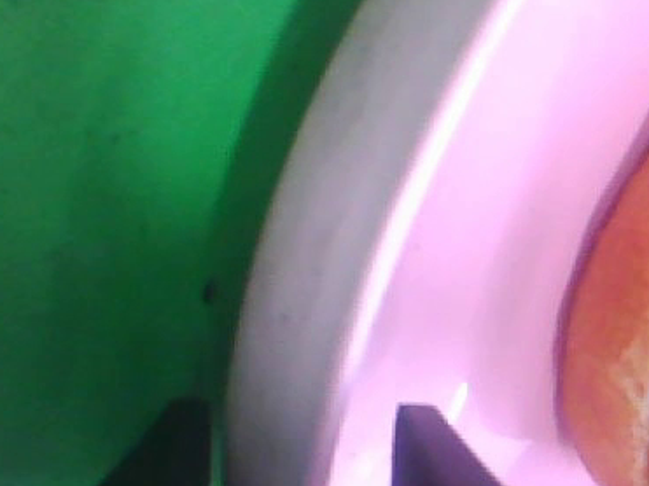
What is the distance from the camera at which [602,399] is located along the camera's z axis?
0.17 metres

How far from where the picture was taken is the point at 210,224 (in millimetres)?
107

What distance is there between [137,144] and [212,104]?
0.01 m

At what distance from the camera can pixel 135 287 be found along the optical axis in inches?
4.05

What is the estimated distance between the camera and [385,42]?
9.4cm

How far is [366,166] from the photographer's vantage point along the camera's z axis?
92 mm

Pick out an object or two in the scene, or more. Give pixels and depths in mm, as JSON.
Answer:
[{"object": "pale pink round plate", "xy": [452, 201], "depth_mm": 131}]

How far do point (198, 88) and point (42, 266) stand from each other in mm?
26

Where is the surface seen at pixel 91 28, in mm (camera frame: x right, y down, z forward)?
(-23, -21, 85)

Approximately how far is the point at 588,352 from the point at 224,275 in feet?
0.28

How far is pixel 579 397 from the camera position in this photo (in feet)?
0.57

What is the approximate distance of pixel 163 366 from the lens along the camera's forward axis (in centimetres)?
11.0

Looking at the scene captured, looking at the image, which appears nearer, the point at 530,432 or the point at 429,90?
the point at 429,90

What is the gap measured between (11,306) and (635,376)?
114 mm

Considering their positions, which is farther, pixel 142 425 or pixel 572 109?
pixel 572 109

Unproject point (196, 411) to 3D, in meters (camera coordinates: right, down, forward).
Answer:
(-0.016, 0.021, 0.111)

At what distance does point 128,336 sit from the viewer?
10.5 centimetres
